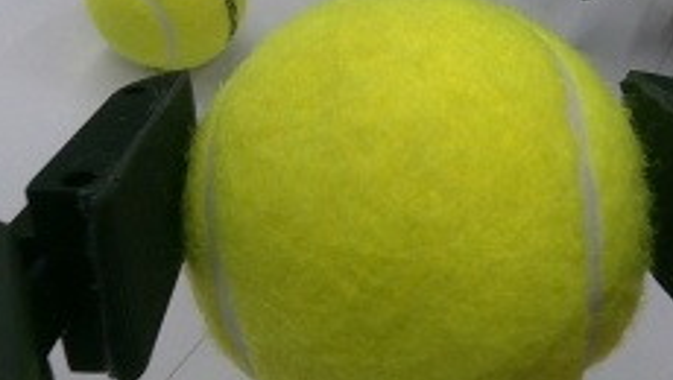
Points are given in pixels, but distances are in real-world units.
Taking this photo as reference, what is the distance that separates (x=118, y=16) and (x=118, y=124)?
7.09 inches

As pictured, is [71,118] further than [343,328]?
Yes

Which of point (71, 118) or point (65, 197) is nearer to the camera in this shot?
point (65, 197)

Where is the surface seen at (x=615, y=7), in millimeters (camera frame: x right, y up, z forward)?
(159, 104, 349)

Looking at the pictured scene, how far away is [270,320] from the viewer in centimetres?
6.8

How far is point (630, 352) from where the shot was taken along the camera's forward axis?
0.737 ft

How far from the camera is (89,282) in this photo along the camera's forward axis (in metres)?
0.076

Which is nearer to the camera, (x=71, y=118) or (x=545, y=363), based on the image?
(x=545, y=363)

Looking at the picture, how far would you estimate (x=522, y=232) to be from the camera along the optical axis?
2.47 inches

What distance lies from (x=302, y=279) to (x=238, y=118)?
20 mm

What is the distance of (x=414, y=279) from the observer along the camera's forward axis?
0.203 ft

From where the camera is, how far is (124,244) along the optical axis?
0.077 m

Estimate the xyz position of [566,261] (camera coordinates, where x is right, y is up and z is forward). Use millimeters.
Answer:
(24, -7, 65)

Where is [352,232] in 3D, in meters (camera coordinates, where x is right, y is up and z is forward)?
(0.002, -0.004, 0.062)

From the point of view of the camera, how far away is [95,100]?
0.898 ft

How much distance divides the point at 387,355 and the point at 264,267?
15 millimetres

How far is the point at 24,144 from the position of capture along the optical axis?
10.16 inches

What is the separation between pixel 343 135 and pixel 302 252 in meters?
0.012

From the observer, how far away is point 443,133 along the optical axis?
0.202 feet
